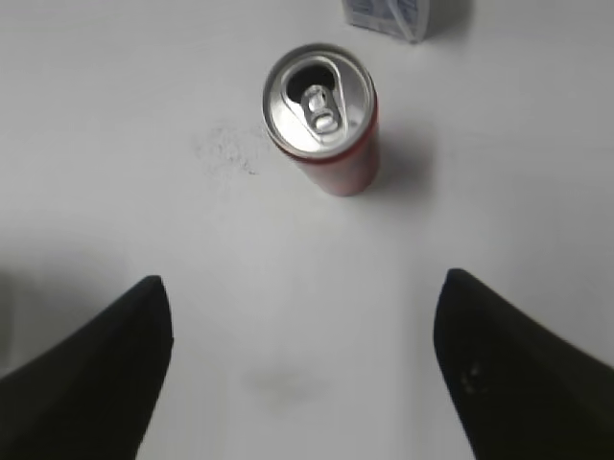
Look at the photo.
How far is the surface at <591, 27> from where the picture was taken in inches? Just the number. 13.2
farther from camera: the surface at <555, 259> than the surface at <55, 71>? No
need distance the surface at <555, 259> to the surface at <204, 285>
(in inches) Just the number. 10.0
